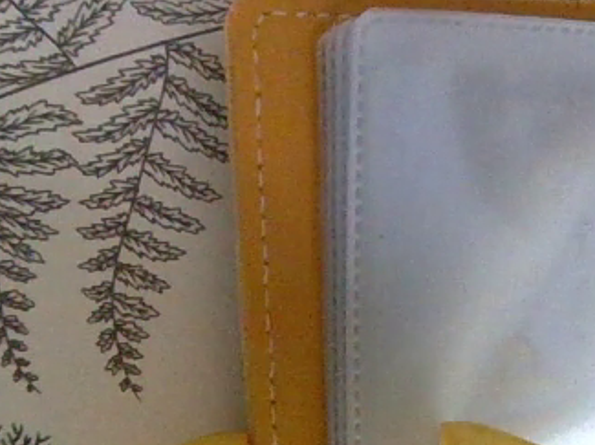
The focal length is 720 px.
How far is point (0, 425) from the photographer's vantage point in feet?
0.300

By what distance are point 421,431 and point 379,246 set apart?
0.025m

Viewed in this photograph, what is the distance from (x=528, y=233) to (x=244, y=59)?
0.139 feet

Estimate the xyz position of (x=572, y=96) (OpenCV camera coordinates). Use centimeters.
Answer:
(3.6, -1.7, 9.2)

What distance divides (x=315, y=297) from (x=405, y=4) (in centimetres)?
4.3

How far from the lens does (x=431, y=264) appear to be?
0.291 ft

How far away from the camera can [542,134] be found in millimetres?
91

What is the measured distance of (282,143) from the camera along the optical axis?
0.086m

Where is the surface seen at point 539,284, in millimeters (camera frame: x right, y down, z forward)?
(32, 8, 93)

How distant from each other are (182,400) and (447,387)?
35 millimetres

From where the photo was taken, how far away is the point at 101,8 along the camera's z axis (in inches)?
3.57

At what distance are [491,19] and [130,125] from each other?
48 mm

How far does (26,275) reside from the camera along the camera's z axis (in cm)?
9.1

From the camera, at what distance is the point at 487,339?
0.301ft

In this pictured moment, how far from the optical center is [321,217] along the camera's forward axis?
0.088m

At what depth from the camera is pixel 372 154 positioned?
0.279 feet

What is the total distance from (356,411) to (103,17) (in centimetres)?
5.9

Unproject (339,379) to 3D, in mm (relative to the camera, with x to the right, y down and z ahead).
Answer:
(5, 19, 88)
